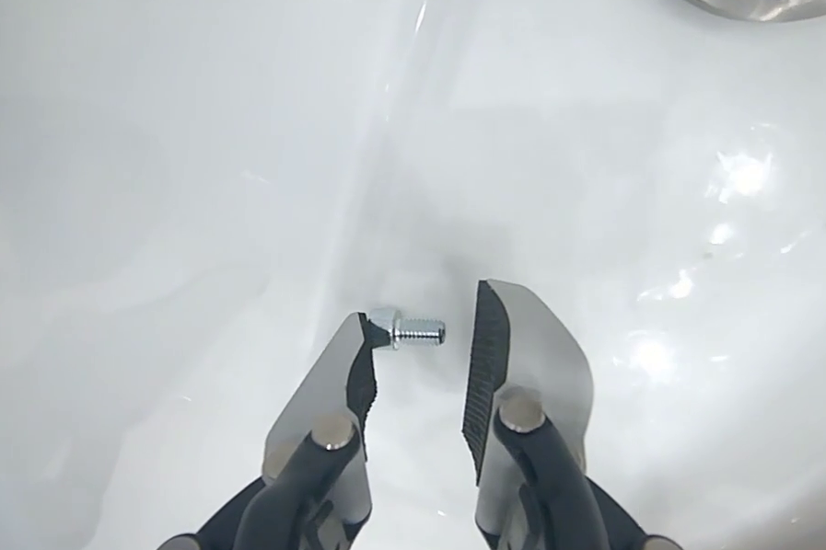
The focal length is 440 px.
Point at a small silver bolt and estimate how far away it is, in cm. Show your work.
Position in the image: (403, 328)
Edge pixels: (381, 328), (445, 328)
Span in the image = 445 - 381 = 64 px
True span ≈ 2.0 cm
Depth = focal length * true span / span in the image = 440 * 2.0 / 64 = 13.8 cm
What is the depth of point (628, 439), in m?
0.153
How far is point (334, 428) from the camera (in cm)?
8.5
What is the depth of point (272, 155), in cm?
12.0
